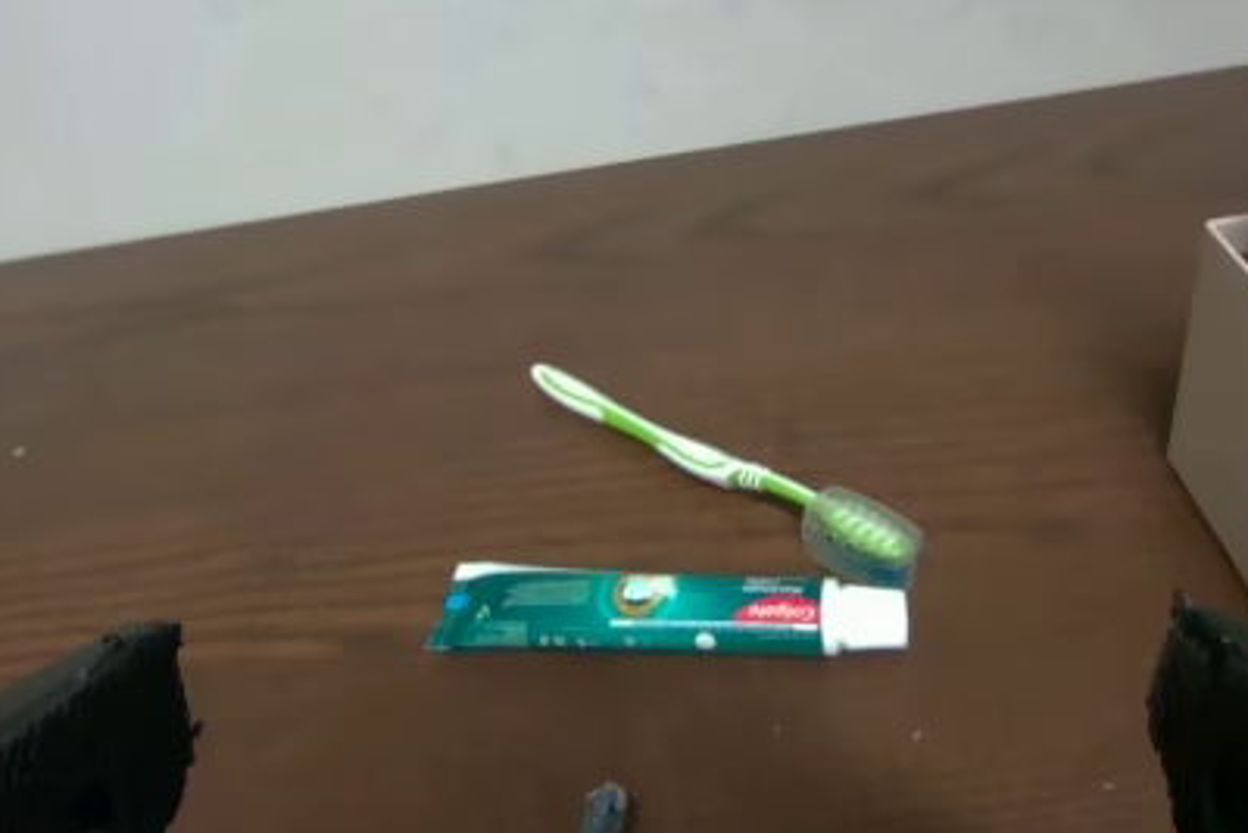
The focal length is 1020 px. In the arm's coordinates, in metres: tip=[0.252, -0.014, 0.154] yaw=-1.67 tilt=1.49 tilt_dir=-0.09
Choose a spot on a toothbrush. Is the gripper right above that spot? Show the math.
Toothbrush: at (719, 469)
Going straight down, the gripper lands: below the image
Offset right in the image ≈ 0.007 m
Offset up in the image ≈ 0.214 m
Image right, in the arm's axes = (cos(yaw), sin(yaw)) = (cos(-1.67), sin(-1.67)) = (-0.099, -0.995)
Image up, in the arm's axes = (-sin(yaw), cos(yaw)) = (0.995, -0.099)
Move = offset right * image right + offset up * image up = 0.007 * (-0.099, -0.995) + 0.214 * (0.995, -0.099) = (0.212, -0.028) m
Goal = tip + move = (0.252, -0.014) + (0.212, -0.028) = (0.464, -0.042) m
Length of the move = sqrt(0.212^2 + (-0.028)^2) = 0.214 m
Lined up (within 0.02 m)? 0.214 >= 0.02, so no
